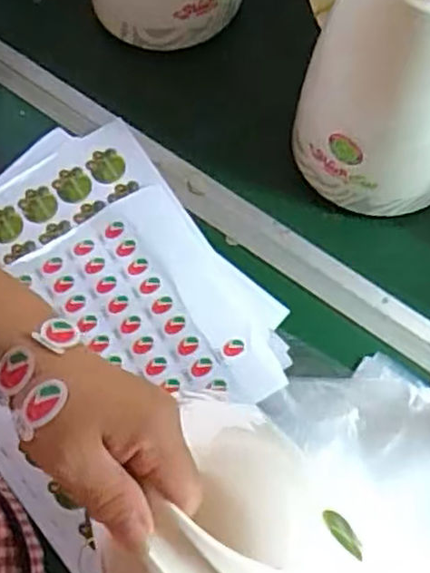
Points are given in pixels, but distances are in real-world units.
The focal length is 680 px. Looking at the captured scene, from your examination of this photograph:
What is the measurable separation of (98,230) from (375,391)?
11.29 inches

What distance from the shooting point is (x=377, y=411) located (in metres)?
0.579

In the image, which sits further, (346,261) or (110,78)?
(110,78)

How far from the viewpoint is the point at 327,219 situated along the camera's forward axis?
648 mm

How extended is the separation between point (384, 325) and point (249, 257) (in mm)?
135

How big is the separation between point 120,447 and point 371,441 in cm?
31.9

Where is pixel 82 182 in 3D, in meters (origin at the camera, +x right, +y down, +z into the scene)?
(-0.131, -0.102, 0.660)

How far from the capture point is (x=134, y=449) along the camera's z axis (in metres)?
0.310

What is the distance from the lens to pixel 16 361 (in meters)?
0.325

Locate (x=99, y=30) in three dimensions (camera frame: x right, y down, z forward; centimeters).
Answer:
(-12.5, -27.4, 72.2)

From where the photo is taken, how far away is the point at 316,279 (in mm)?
629

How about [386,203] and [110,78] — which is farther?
[110,78]

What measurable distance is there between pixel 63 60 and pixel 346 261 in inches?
16.03

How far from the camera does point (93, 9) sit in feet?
2.270

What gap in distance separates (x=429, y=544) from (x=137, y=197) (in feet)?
1.280

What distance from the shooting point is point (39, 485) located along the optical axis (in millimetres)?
569

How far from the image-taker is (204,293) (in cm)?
61.2

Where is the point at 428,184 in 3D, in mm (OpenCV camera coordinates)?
(182, -88, 597)

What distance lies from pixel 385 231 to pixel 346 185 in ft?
0.211

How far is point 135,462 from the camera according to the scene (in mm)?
312
